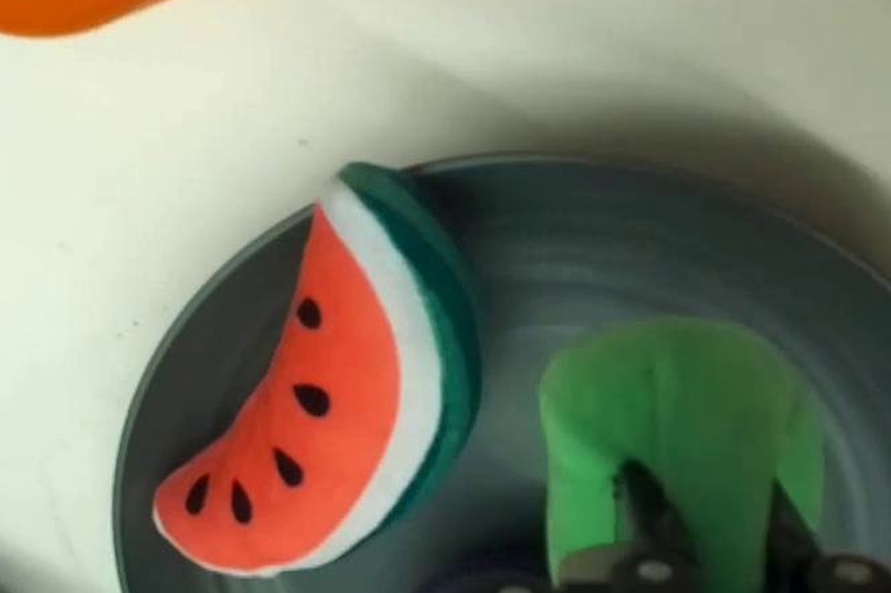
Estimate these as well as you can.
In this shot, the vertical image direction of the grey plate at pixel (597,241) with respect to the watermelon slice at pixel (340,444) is up.
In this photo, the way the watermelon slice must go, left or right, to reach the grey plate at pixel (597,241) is right.
